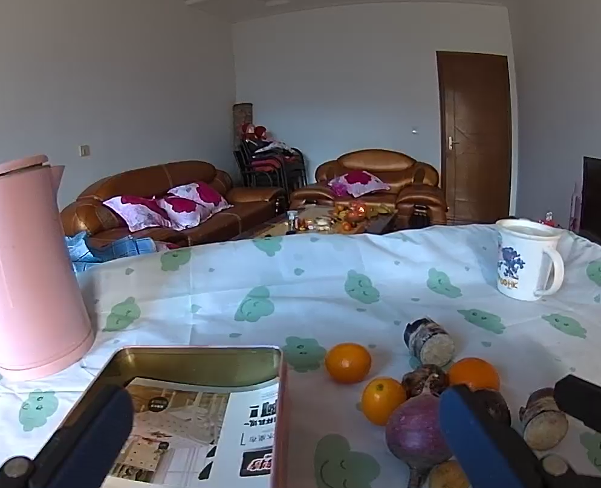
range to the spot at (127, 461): 21 cm
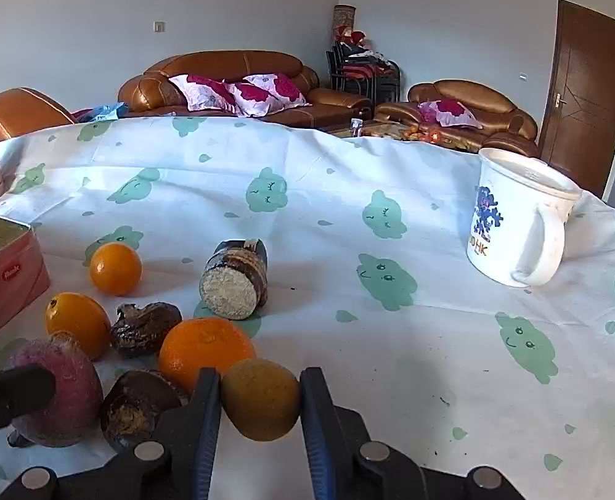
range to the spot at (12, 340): 18 cm
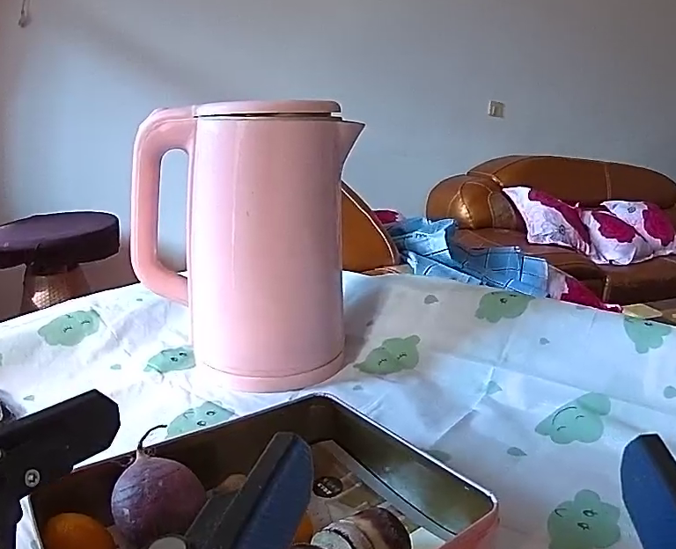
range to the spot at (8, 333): 45 cm
